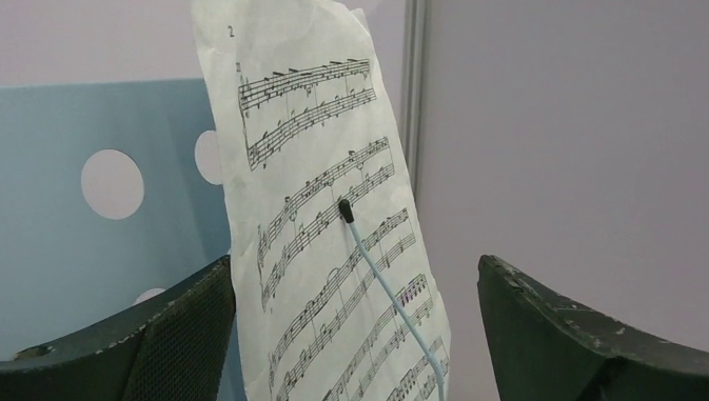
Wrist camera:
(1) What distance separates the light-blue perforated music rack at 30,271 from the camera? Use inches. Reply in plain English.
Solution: It's 4.4 inches away.
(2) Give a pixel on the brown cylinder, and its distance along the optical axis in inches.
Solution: This photo doesn't show any brown cylinder.
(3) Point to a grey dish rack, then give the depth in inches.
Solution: I can't see the grey dish rack here.
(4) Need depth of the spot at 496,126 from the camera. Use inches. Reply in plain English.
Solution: The camera is 30.2 inches from the spot at 496,126.
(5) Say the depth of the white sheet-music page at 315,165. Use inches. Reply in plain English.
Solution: Maybe 9.0 inches.
